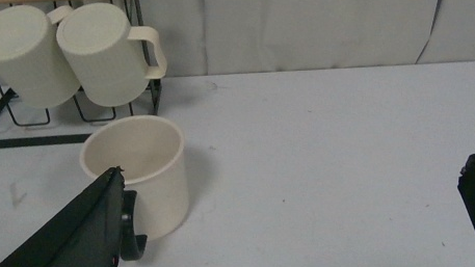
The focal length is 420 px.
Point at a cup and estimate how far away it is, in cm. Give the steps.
Location: (142, 144)
Edges: (110, 123), (185, 213)
Apparent span = sqrt((185 - 110)^2 + (213 - 123)^2) = 117 px
Real span ≈ 11.4 cm
Distance from the camera = focal length * real span / apparent span = 420 * 11.4 / 117 = 40.9 cm
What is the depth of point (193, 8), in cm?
56.7
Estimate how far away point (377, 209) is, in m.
0.415
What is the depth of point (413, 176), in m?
0.455
